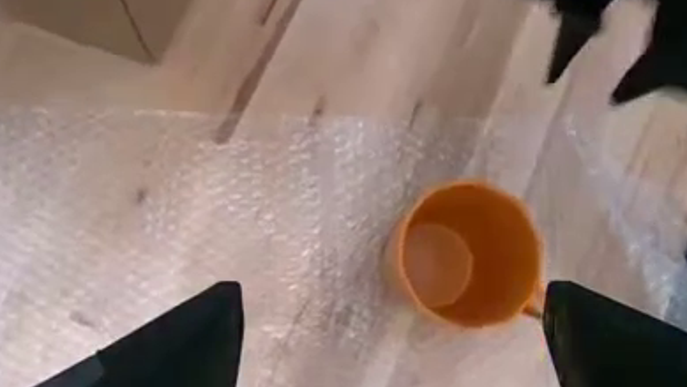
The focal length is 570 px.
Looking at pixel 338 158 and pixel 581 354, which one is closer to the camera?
pixel 581 354

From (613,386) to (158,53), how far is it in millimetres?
400

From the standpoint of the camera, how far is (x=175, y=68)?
43.1 centimetres

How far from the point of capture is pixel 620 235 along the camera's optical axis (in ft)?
1.474

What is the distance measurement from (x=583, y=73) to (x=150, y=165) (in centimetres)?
35.2

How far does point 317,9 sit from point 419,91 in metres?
0.103

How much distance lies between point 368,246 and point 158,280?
0.498 feet

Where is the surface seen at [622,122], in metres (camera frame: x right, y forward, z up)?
(0.229, 0.468, 0.058)

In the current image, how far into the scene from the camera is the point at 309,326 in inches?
16.03

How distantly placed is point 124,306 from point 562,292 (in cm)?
35.5

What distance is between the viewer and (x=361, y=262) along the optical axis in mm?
420

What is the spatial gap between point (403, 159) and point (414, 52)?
0.089 metres

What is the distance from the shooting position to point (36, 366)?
381 millimetres

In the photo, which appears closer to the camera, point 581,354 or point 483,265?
point 581,354

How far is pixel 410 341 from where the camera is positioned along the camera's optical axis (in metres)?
0.414

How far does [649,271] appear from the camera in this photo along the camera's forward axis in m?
0.447

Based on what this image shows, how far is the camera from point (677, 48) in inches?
9.96

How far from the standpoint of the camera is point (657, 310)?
44.2cm

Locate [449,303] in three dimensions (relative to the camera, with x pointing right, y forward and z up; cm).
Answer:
(7.8, 42.0, -8.1)

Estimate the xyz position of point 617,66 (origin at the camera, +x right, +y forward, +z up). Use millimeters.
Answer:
(229, 477, 106)
